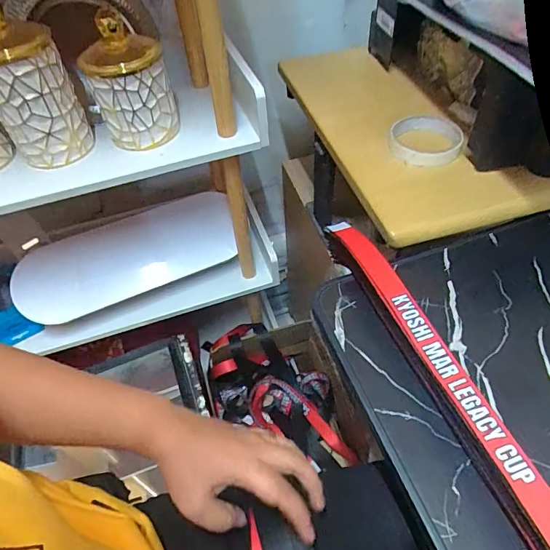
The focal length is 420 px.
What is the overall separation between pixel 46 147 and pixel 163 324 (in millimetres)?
683

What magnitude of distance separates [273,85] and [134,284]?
55.0cm

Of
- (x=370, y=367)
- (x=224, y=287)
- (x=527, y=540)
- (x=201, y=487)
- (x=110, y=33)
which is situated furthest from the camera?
(x=224, y=287)

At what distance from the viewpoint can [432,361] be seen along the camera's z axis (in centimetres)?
35.3

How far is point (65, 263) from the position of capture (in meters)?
0.878

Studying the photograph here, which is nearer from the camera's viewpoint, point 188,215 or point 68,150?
point 68,150

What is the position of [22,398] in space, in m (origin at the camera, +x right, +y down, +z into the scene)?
(-0.214, 0.105, 0.355)

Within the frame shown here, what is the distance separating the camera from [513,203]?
477 millimetres

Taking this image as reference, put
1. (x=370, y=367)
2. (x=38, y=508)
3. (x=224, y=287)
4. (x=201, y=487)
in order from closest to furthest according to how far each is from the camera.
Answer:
(x=38, y=508)
(x=201, y=487)
(x=370, y=367)
(x=224, y=287)

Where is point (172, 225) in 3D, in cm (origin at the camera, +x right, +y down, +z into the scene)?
(-20.8, -10.1, 84.7)

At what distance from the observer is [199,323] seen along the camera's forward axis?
3.957ft

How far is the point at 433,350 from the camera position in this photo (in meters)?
0.358

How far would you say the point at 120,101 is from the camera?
556mm

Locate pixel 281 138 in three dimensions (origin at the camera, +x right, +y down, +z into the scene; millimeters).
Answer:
(14, -312, 953)

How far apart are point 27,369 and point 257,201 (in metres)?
0.828

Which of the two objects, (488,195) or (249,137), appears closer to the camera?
(488,195)

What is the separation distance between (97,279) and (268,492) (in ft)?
2.448

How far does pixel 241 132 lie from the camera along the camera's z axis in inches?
23.44

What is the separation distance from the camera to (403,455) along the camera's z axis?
0.343 meters

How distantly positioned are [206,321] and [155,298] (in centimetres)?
44.7

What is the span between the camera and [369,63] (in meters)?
0.717

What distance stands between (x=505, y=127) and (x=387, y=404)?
35.9 centimetres
